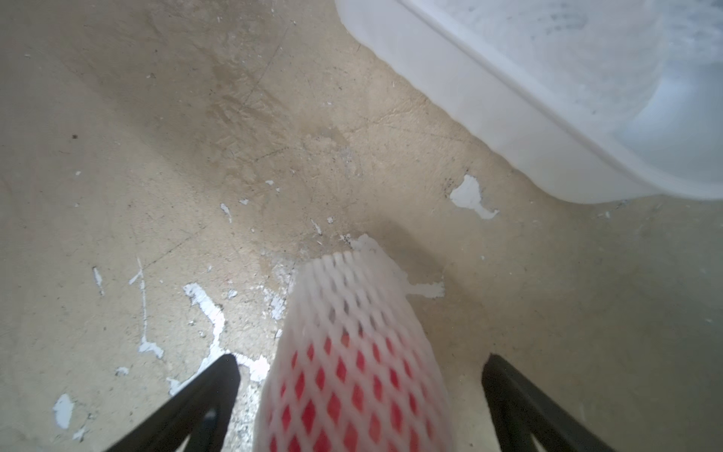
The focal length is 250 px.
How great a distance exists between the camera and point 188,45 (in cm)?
17.9

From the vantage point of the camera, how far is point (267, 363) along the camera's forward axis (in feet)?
0.496

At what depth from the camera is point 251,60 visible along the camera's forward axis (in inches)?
6.94

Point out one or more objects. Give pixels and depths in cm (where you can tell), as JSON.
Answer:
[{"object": "round red apple", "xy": [340, 406]}, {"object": "beige tabletop", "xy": [156, 157], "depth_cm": 16.9}, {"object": "white plastic tray", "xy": [508, 118], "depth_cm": 12.4}]

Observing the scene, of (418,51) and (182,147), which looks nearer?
(418,51)

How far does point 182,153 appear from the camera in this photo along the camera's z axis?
169mm

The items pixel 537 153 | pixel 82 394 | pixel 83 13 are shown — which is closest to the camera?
pixel 537 153

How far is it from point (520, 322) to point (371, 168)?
126 millimetres

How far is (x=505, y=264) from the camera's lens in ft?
0.510

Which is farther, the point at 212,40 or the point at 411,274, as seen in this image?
the point at 212,40

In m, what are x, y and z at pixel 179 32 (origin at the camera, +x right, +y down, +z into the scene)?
(-0.129, -0.128, 0.180)

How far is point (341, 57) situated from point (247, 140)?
0.272 feet

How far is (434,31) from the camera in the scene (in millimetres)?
114

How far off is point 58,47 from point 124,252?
0.151 m

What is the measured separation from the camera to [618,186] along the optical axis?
114 millimetres

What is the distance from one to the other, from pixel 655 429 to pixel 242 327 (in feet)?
0.796

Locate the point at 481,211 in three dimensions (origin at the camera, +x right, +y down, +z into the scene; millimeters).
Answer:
(76, -8, 160)

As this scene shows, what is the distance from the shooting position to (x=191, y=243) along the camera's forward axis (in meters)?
0.161
